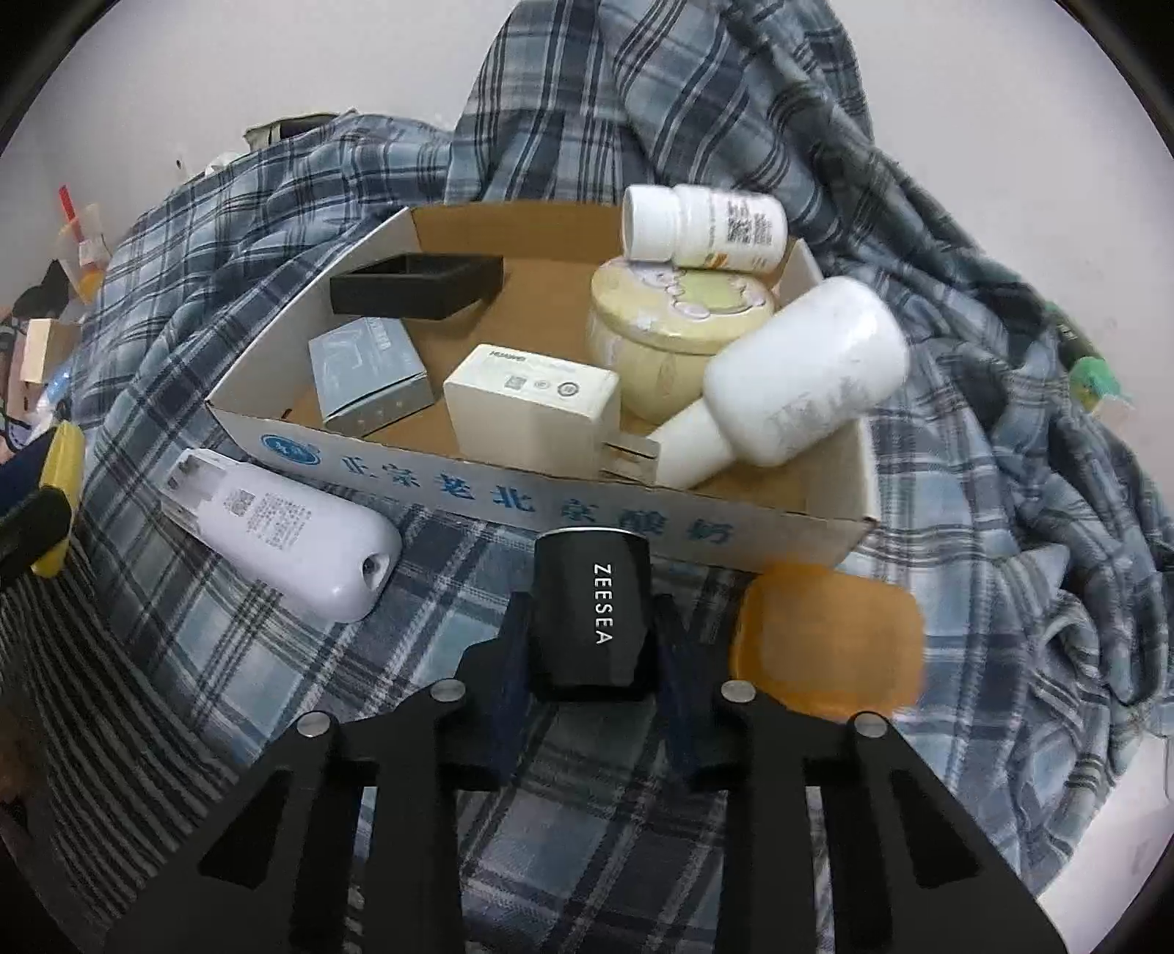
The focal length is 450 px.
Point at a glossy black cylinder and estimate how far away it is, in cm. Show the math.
Pixel: (591, 610)
Edges: (528, 614), (652, 614)
Apparent size = 652 − 528 = 124 px
Physical size ≈ 3.0 cm
Distance from the camera = focal length × physical size ÷ apparent size = 450 × 3.0 ÷ 124 = 10.9 cm
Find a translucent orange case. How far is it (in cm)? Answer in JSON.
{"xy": [830, 646], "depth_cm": 10.5}
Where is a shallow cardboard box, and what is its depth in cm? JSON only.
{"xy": [844, 470], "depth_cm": 12.1}
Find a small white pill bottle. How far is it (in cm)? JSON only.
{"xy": [705, 224], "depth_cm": 13.1}
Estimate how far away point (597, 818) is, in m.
0.096
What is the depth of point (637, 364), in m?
0.147
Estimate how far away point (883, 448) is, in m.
0.163
